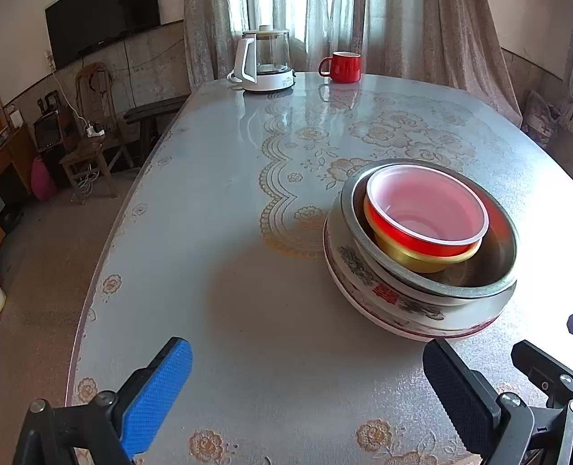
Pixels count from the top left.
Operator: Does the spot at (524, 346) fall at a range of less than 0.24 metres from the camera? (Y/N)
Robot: Y
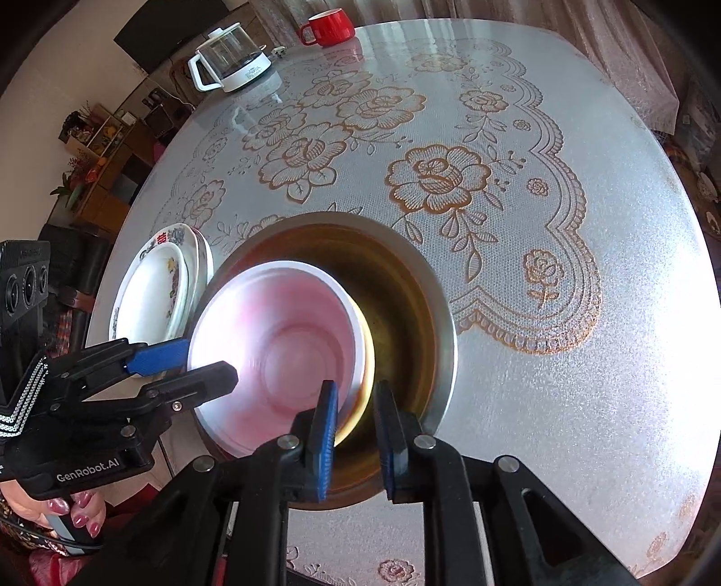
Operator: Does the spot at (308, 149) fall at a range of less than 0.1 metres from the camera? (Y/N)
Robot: N
